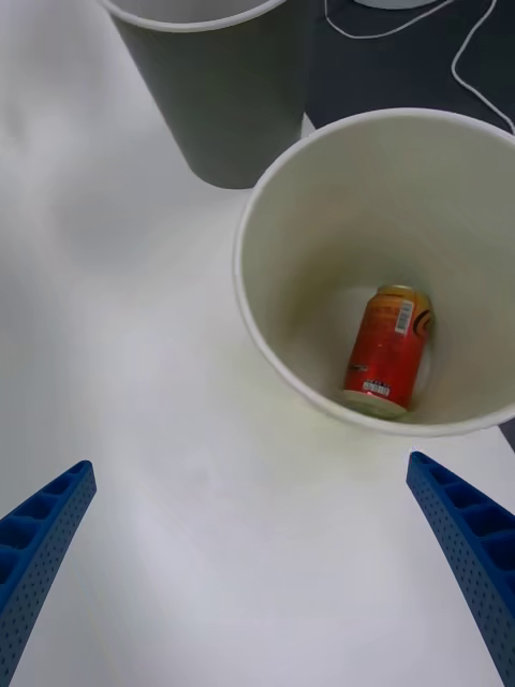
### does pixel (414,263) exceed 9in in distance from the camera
Yes

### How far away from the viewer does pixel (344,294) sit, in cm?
47

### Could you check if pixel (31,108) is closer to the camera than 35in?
Yes

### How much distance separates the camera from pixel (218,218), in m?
0.53

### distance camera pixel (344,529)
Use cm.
42

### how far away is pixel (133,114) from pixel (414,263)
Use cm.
46

